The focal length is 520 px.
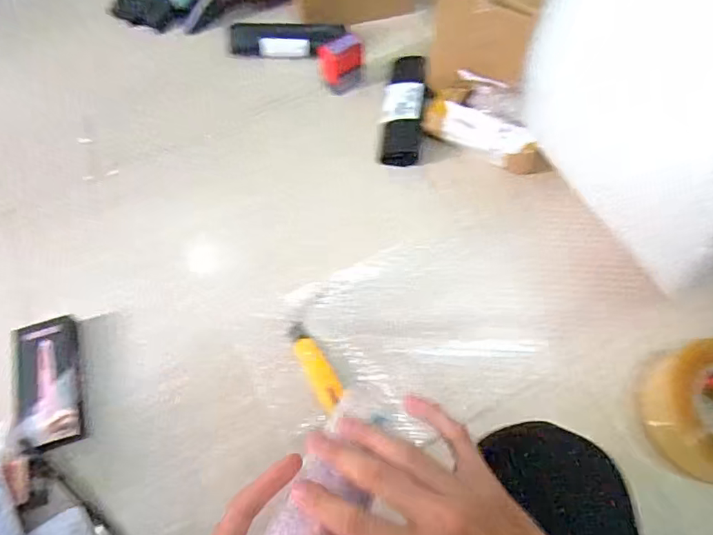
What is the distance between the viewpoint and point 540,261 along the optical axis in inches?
28.13

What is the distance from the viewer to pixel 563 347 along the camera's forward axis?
662 millimetres

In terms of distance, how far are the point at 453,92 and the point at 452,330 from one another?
359mm

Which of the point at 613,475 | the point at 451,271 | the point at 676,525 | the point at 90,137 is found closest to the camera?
the point at 613,475

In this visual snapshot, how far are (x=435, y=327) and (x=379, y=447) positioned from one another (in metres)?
0.383

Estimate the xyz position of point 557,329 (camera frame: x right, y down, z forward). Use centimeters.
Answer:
(26.3, 8.2, 67.4)

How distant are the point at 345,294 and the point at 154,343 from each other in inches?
10.20

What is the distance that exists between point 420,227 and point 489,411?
10.72 inches

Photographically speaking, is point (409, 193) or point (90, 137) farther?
point (90, 137)

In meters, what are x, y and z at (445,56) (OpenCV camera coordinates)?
(0.132, -0.312, 0.764)

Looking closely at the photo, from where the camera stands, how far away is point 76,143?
0.840m

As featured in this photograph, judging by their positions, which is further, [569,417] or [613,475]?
[569,417]

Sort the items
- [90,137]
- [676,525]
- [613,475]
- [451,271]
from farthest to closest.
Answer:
[90,137] > [451,271] > [676,525] > [613,475]

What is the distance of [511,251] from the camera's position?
0.728 m

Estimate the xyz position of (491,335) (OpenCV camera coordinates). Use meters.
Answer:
(0.181, 0.091, 0.687)

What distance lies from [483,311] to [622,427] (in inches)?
8.36

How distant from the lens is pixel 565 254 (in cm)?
70.7

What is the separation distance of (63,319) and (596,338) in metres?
0.689

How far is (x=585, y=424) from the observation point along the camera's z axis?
0.610 meters

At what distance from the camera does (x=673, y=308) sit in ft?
2.073

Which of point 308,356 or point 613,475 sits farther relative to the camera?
point 308,356

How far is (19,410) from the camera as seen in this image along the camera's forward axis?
61.6 centimetres

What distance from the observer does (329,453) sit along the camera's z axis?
339 mm
